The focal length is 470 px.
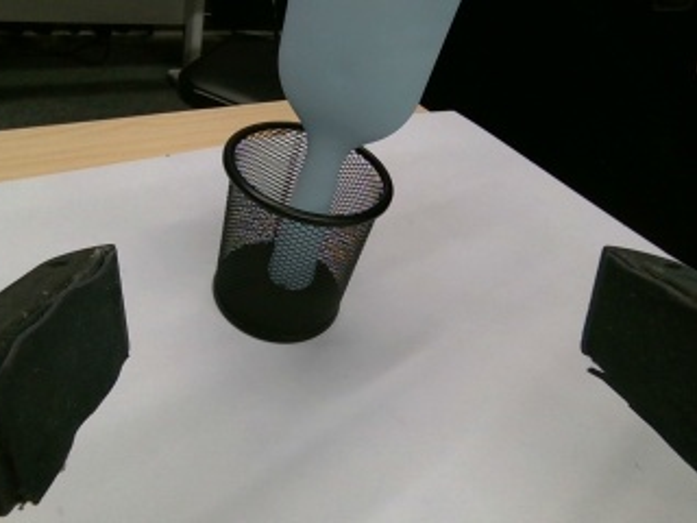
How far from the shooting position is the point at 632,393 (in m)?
0.084

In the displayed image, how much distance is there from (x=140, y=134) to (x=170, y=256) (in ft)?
0.606

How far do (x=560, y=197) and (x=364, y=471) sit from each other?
0.404m

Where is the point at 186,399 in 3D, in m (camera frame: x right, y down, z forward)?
(-0.084, 0.071, 0.240)

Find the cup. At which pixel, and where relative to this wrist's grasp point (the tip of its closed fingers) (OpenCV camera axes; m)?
[299,234], offset (-0.028, -0.015, 0.113)

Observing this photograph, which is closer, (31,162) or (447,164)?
(31,162)

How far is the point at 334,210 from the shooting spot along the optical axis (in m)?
0.289

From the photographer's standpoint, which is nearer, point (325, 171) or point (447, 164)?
point (325, 171)

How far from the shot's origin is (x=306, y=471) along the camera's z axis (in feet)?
0.760

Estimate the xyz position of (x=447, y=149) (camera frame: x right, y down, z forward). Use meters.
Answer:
(0.111, -0.126, 0.537)

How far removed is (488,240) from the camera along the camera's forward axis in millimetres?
425

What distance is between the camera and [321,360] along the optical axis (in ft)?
0.925

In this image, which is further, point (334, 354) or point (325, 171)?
point (334, 354)

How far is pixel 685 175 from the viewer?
0.689 metres

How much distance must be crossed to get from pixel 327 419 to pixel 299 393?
0.83 inches

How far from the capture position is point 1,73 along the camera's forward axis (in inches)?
59.19

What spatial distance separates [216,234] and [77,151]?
0.534 ft

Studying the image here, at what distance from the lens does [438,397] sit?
28.7cm
